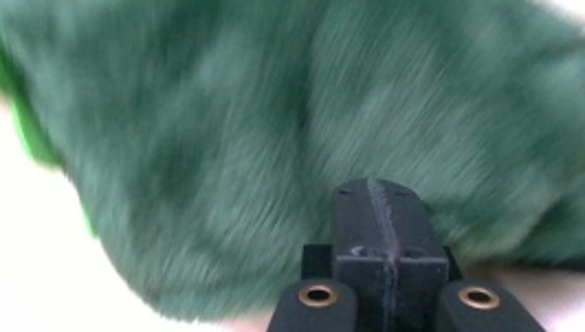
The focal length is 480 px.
> the spot at 533,251 or the spot at 75,319 nearer to camera
the spot at 533,251
> Estimate, in the real 3D scene, the distance from the spot at 504,216 to the spot at 533,251. Measure in cm.
1.6 cm
> What's the camera's distance to the spot at 399,198 in cm?
9.2 cm
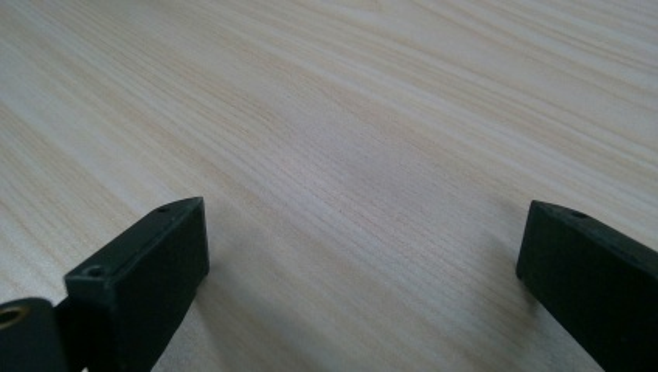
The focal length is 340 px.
> Estimate, in the real 3D scene, the distance from the spot at 55,152 to the spot at 446,175. Measure in cm.
13.6 cm
> What's the camera's distance to the spot at 73,124 in cm?
12.3 cm
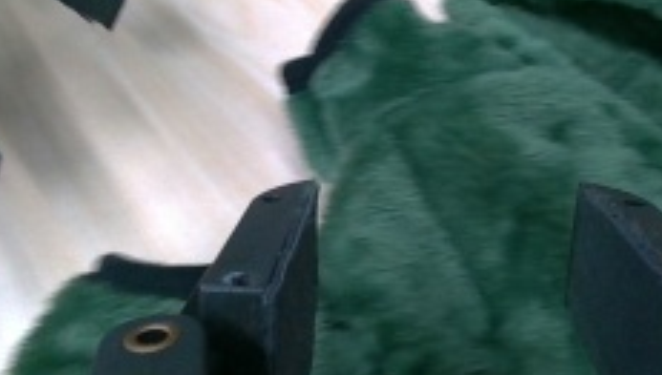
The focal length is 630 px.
> Estimate, in the real 3D scene, the distance from the spot at 371,264 to the spot at 179,1. Measure in cm.
18.0 cm
> What's the camera's distance to the spot at 371,264 in cm?
15.3 cm
